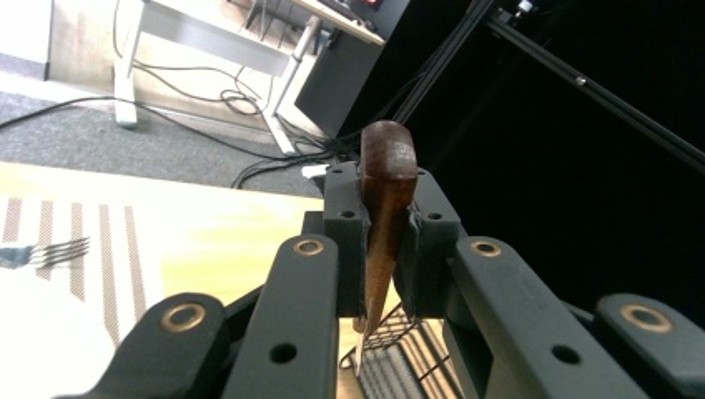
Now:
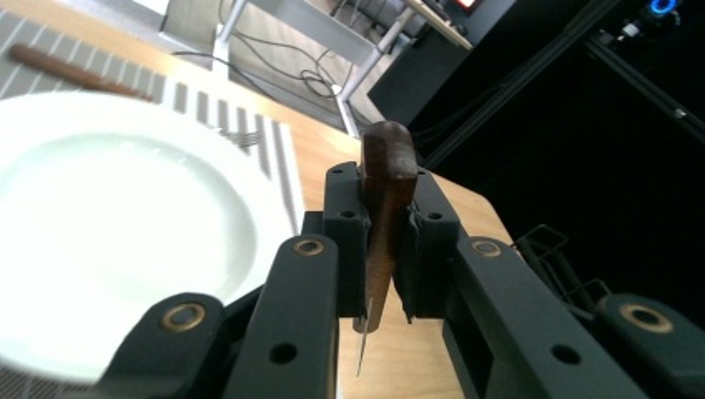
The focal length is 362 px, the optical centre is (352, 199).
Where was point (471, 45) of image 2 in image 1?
[383, 40]
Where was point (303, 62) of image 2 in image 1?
[221, 82]
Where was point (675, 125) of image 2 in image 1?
[580, 93]
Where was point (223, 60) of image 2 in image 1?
[128, 100]
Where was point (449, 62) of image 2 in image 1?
[367, 59]
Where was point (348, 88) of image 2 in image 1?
[273, 101]
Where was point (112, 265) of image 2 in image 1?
out of view
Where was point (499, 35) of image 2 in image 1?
[408, 26]
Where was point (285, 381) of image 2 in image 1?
on the gripper
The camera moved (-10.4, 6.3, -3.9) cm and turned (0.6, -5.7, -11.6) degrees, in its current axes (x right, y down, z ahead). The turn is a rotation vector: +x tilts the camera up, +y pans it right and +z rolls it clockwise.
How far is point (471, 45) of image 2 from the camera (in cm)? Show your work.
Match in image 1: (383, 40)
Lens distortion: small
With the camera's turn undone = (383, 40) rotated by (-0.6, 5.7, 11.6) degrees = (451, 55)
Disparity in x = 451 - 471 = -20 px
Pixels from centre = 451 - 352 = 99 px
Depth = (focal length × move right - pixels from centre × move ahead) / disparity = (362 × (-10.4) - 99 × (-3.9)) / (-20) = (-3764.8 - (-386.1)) / (-20) = -3378.7 / (-20) = 168.9 cm
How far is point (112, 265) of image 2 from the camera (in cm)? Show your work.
Match in image 1: out of view, so can't triangulate
Estimated depth ≈ 22.5 cm
